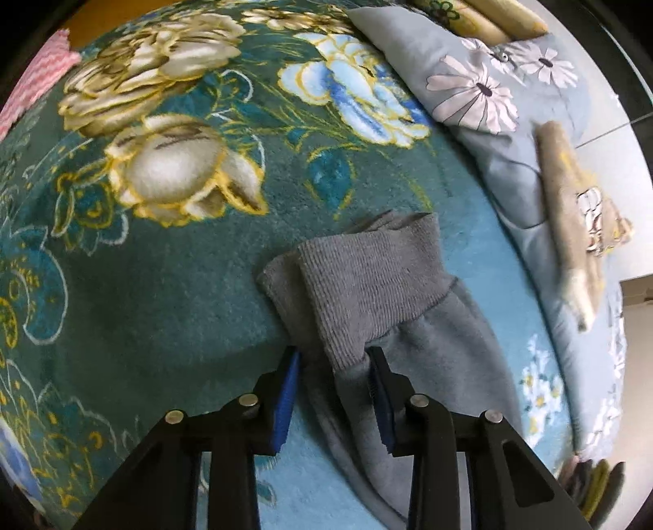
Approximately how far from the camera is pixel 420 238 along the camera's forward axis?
0.503 ft

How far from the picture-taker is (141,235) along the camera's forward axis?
120mm

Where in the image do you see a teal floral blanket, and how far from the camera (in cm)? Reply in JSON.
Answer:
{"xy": [163, 261], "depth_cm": 12.4}

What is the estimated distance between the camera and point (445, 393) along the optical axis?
14.1 centimetres

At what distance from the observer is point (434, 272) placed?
0.153 meters

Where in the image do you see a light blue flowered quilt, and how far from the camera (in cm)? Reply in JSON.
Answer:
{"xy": [502, 102], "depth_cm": 20.5}

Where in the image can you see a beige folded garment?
(571,212)

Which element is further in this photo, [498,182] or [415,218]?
[498,182]

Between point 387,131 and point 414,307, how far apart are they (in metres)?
0.173

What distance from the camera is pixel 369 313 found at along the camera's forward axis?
0.438ft

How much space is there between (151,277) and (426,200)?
221 millimetres

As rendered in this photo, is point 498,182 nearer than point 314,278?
No

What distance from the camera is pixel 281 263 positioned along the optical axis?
139 millimetres

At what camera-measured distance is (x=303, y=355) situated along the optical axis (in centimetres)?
13.5

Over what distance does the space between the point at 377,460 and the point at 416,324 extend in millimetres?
86

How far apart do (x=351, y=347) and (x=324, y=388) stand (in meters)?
0.034

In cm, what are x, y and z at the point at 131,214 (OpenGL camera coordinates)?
(-12.8, 4.5, -11.9)

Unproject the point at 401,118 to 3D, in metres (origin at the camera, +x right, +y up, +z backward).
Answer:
(0.075, 0.179, -0.218)

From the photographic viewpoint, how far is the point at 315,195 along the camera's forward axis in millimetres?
167

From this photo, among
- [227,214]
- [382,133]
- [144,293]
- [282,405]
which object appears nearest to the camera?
[282,405]
